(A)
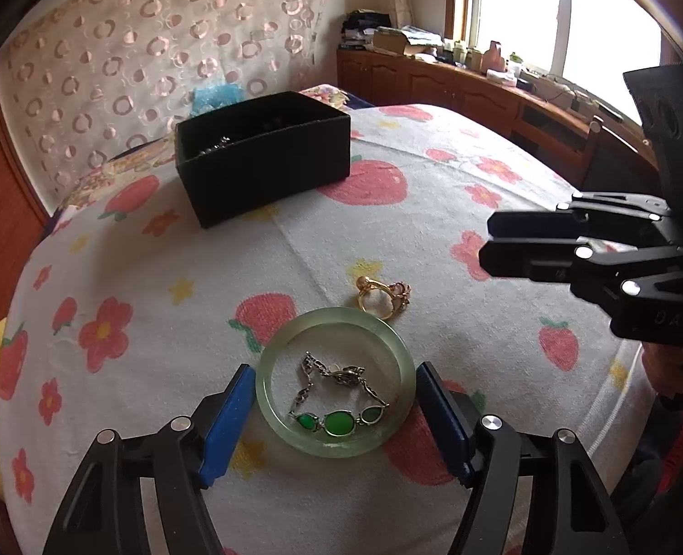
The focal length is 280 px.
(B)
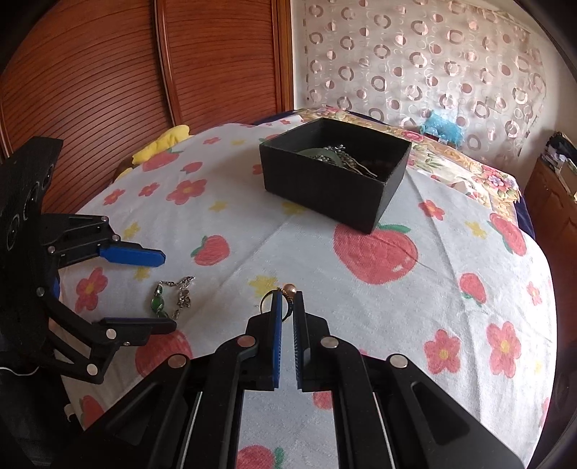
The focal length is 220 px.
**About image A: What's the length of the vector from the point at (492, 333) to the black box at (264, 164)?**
The distance separating the point at (492, 333) and the black box at (264, 164) is roughly 17.9 centimeters.

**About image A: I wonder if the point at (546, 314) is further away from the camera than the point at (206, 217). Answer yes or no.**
no

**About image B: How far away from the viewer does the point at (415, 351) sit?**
Along the camera's viewing axis, the point at (415, 351) is 12.0 centimeters out.

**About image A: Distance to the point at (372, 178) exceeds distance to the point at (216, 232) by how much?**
The depth gap between the point at (216, 232) and the farther point at (372, 178) is 4.1 centimeters.

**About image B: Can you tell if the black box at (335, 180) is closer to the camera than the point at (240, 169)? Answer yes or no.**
yes

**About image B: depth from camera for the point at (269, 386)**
Measured from the camera, the point at (269, 386) is 6.6 centimeters away.

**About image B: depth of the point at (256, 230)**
The point at (256, 230) appears at a camera distance of 20.3 centimeters.

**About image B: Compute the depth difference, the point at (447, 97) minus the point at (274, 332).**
The distance from the camera to the point at (447, 97) exceeds that to the point at (274, 332) by 108.1 centimeters.

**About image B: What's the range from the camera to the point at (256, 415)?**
The image puts the point at (256, 415) at a depth of 10.1 centimeters.

